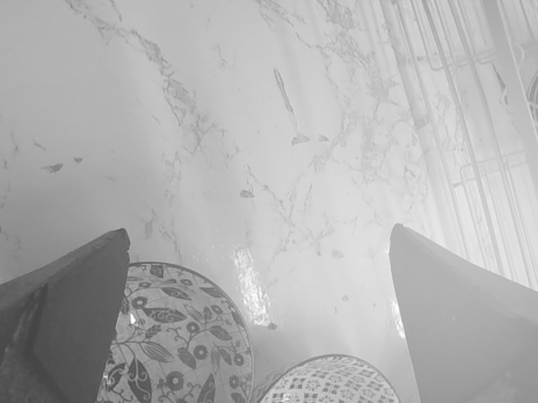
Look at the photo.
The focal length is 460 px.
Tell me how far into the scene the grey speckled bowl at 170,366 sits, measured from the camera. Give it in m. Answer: 0.277 m.
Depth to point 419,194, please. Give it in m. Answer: 0.390 m.
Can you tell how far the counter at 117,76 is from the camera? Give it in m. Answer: 0.295 m.
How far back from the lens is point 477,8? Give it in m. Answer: 0.449 m.
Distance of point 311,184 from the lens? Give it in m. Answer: 0.347 m.
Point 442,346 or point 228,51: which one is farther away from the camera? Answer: Point 228,51.
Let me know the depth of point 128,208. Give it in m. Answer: 0.289 m.
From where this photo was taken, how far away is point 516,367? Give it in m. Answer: 0.076 m.
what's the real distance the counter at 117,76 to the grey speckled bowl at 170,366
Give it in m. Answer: 0.187 m.
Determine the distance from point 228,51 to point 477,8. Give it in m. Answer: 0.280 m.
